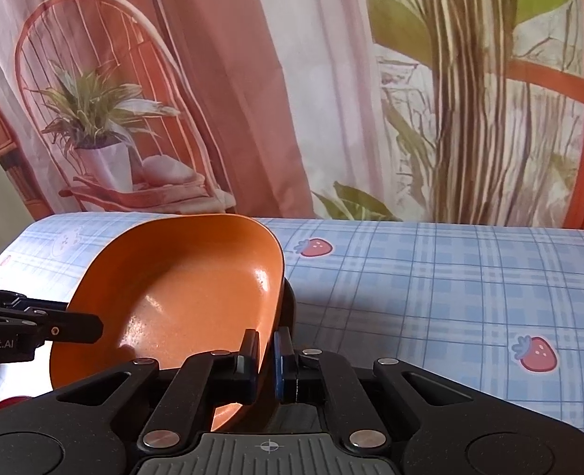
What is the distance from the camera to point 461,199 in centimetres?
33.0

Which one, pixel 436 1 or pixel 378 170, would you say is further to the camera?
pixel 378 170

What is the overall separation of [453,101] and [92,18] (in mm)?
413

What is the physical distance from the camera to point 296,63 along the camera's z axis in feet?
0.994

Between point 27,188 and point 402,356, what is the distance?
2.963 ft

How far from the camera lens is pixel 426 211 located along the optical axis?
14.11 inches

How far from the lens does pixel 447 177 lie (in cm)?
32.1

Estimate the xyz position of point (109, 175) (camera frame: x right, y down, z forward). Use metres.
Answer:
(-0.291, -0.103, 0.503)

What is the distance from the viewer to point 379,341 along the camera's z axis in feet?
0.658

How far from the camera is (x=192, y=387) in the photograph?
2.90 inches

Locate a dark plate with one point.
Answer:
(289, 306)

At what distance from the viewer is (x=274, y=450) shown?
53 millimetres

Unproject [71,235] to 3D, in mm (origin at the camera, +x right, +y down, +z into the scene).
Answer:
(-289, -5, 398)

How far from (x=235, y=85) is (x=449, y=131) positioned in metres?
0.219

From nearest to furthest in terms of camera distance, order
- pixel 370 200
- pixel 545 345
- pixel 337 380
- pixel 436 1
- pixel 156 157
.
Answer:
pixel 337 380, pixel 545 345, pixel 436 1, pixel 370 200, pixel 156 157

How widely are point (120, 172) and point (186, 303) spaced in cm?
38.0

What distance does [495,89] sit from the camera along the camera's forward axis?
0.791ft

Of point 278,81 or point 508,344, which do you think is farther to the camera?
point 278,81
